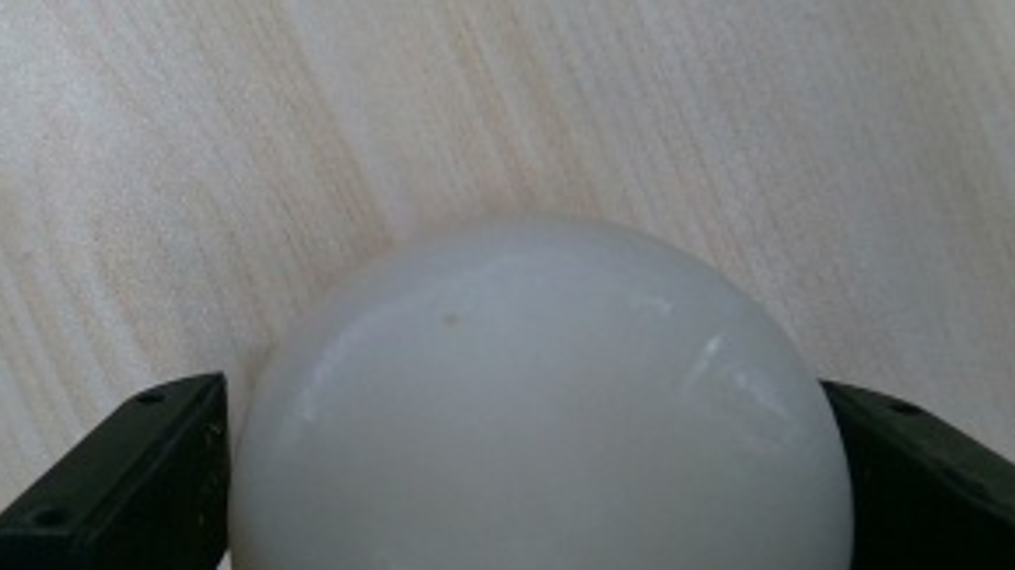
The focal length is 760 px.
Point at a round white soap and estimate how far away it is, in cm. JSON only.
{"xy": [544, 491], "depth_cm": 6.5}
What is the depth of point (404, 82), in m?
0.105
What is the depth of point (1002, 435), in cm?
11.0
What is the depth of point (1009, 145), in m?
0.105
